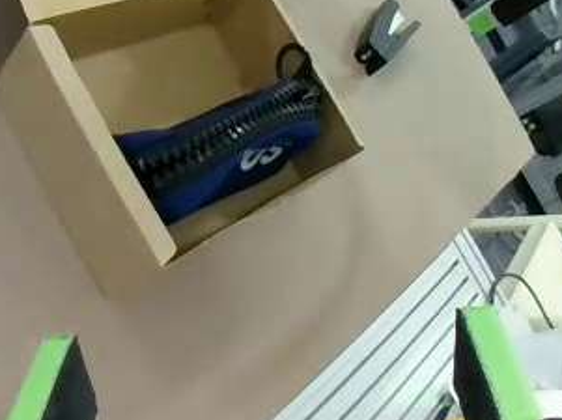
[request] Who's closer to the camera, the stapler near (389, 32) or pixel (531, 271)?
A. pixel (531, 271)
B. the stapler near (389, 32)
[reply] B
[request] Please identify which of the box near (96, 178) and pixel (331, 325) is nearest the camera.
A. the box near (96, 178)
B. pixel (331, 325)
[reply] A
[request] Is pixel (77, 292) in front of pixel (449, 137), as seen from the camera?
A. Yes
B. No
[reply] A
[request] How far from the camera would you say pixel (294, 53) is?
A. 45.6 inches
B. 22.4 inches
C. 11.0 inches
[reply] B
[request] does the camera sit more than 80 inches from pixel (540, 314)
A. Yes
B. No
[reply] B
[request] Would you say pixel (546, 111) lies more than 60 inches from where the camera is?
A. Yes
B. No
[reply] A
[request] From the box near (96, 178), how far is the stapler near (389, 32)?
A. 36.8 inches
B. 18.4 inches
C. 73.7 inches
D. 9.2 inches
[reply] B
